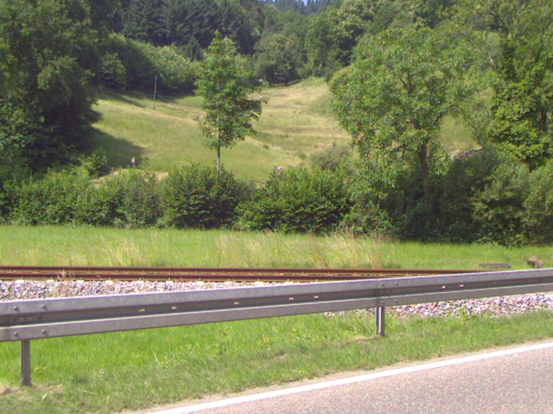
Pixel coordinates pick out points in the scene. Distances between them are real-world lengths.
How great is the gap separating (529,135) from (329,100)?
14684 millimetres

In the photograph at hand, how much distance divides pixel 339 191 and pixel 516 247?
39.1 feet

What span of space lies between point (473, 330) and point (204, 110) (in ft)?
108

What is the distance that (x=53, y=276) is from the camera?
13.0 metres

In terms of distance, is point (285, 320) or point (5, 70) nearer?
point (285, 320)

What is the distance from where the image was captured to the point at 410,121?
36.8 m

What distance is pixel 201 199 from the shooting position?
39918 mm

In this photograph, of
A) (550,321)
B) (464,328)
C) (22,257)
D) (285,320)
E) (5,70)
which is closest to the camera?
(464,328)

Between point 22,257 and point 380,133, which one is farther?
point 380,133

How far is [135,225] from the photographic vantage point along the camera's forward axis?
33.4 meters

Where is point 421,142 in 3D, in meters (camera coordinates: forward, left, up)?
(37.16, -8.53, 3.69)

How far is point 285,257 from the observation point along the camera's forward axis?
17.6m

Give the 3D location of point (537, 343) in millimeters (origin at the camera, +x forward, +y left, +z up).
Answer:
(6953, -2829, -1436)

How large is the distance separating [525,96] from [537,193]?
10.6m

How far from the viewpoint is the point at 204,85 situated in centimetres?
3924

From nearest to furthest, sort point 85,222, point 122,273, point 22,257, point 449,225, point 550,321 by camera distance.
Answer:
1. point 550,321
2. point 122,273
3. point 22,257
4. point 85,222
5. point 449,225

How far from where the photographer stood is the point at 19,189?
1667 inches

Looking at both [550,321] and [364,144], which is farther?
[364,144]

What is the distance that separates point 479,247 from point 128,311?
2671 centimetres

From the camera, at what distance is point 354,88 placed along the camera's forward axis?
3429cm

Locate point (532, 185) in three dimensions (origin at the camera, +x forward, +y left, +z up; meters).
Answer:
(34.16, -13.63, 1.14)

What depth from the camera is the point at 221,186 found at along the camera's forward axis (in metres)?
40.7

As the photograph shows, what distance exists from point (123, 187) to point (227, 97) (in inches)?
369
